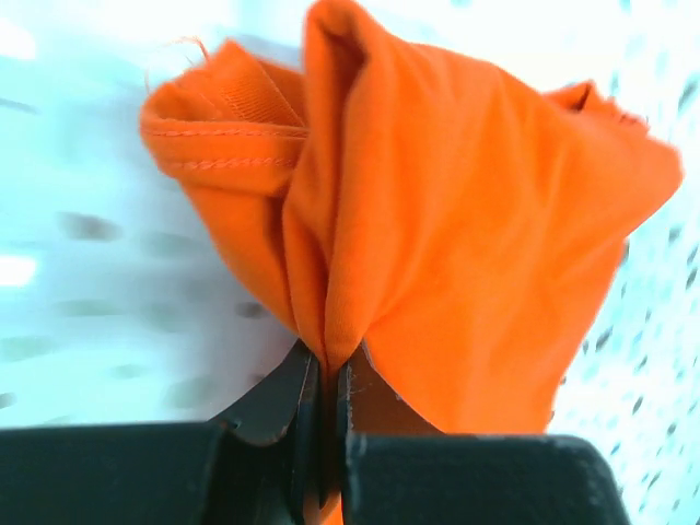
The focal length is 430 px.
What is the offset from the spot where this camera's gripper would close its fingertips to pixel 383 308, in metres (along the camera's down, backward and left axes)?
(-0.010, 0.004, -0.017)

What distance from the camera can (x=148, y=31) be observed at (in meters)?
0.13

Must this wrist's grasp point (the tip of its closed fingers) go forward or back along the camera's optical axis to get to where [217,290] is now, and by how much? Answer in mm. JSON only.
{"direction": "forward", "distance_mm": 19}

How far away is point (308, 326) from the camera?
12.0 cm

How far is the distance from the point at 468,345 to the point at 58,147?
16.3cm

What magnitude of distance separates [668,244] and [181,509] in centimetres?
37.2

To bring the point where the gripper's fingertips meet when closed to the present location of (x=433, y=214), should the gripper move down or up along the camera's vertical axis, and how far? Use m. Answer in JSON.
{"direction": "up", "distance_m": 0.042}

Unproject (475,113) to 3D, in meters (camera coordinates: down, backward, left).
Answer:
(-0.054, -0.151, -0.042)

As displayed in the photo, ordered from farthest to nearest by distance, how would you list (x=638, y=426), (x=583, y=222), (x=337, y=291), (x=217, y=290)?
(x=638, y=426), (x=583, y=222), (x=217, y=290), (x=337, y=291)

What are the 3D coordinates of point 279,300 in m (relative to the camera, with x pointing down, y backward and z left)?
(0.010, -0.127, 0.023)

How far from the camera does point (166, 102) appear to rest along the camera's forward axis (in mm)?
125

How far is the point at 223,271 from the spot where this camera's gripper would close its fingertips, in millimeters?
52

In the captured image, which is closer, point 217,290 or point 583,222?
point 217,290

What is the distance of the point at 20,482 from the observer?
0.03 meters

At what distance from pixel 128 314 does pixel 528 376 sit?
7.82 inches

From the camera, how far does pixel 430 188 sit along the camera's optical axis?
0.464 feet

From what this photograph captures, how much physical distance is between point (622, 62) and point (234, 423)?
0.870 feet

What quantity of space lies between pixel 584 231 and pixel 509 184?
0.07m

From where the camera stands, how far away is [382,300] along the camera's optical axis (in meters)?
0.14

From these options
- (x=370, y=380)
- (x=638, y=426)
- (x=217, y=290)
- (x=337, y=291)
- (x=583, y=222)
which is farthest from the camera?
(x=638, y=426)

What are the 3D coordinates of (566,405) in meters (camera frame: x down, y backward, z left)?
(0.104, -0.317, -0.157)

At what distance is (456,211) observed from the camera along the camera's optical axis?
0.524 feet

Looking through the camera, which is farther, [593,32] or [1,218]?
[593,32]

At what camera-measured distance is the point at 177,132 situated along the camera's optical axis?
11.5 centimetres

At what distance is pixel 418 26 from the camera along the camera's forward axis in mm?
169
